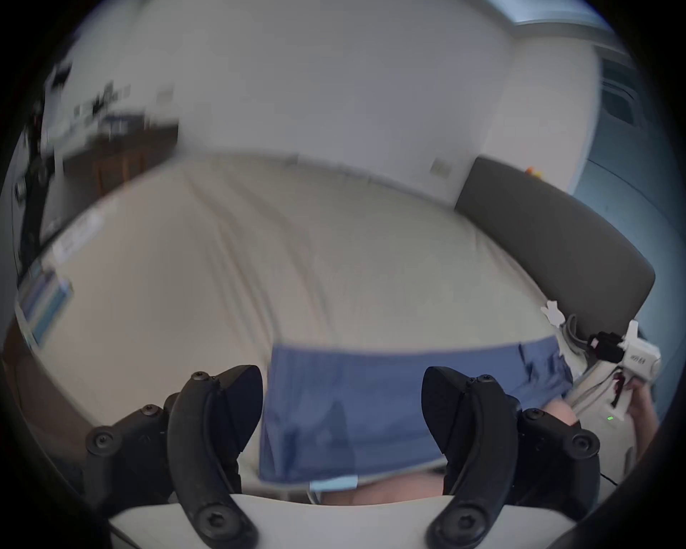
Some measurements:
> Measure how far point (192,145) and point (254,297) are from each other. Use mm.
1521 millimetres
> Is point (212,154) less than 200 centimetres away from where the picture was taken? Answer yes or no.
yes
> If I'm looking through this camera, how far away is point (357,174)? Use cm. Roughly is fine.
133 centimetres
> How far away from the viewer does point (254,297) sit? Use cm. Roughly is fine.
33 centimetres
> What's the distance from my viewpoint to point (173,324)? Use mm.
242 millimetres
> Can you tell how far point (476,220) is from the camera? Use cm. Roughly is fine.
122 centimetres
